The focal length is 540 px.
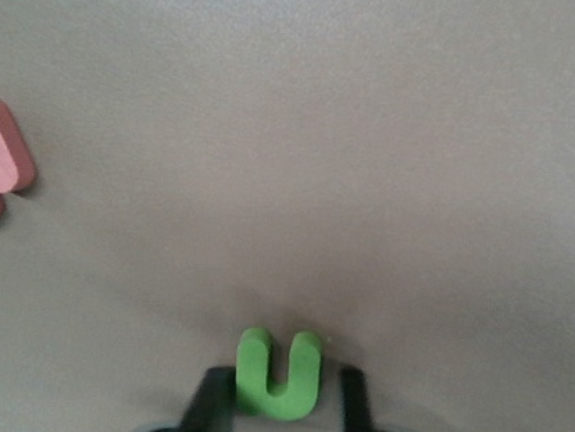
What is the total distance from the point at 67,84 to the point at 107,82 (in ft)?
0.037

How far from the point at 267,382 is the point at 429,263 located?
57mm

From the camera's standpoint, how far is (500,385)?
0.151m

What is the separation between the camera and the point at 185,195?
0.492 feet

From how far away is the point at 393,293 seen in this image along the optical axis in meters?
0.149

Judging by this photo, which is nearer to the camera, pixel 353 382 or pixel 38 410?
pixel 353 382

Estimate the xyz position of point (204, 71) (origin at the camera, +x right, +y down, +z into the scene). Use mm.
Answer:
(-22, -38, 142)

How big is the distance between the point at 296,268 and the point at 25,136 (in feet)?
0.272

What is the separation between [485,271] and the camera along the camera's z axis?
0.475 ft

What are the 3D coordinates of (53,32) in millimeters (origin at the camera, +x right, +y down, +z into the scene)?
(-62, -49, 145)

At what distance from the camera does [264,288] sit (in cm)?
15.3

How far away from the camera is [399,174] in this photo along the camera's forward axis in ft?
0.466

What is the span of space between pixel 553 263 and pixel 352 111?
6.9 centimetres

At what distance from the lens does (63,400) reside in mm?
167

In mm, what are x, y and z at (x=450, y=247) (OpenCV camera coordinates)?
(45, 9, 144)

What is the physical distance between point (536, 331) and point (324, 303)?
0.197 ft

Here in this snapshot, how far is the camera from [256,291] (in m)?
0.153

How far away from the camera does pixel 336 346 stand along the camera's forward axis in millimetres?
154

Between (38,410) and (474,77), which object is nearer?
(474,77)

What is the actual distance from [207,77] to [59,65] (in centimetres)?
4.0

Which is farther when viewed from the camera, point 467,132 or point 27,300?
point 27,300
